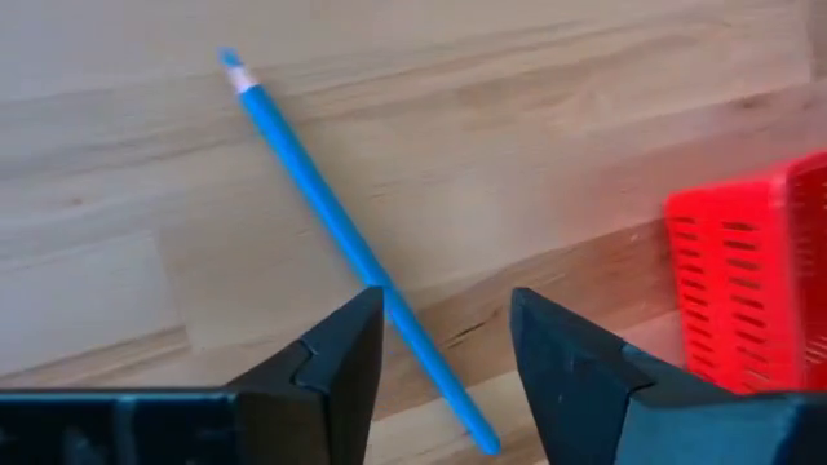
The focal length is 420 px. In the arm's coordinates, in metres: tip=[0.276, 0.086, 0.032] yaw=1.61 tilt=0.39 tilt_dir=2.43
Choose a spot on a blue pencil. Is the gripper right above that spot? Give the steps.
Blue pencil: pixel (350, 239)
Spot straight below the gripper: (409, 279)
Gap right in the image ≈ -0.022 m
Gap up in the image ≈ 0.016 m
Image right, in the arm's axes = (cos(yaw), sin(yaw)) = (cos(1.61), sin(1.61)) = (-0.039, 0.999)
Image up, in the arm's axes = (-sin(yaw), cos(yaw)) = (-0.999, -0.039)
Move = gap right × image right + gap up × image up = -0.022 × (-0.039, 0.999) + 0.016 × (-0.999, -0.039) = (-0.015, -0.023) m
Target = tip + move = (0.276, 0.086) + (-0.015, -0.023) = (0.261, 0.063) m
Length of the move = √((-0.015)² + (-0.023)²) = 0.027 m
Lined up (within 0.02 m)? 0.027 ≥ 0.02, so no
